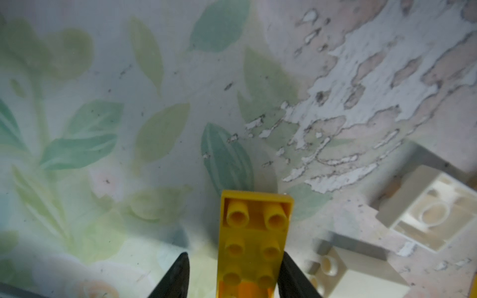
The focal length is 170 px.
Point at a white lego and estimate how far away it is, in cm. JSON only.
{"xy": [355, 275], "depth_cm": 8.9}
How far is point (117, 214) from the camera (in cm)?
9.6
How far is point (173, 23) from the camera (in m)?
0.067
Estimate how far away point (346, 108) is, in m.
0.076
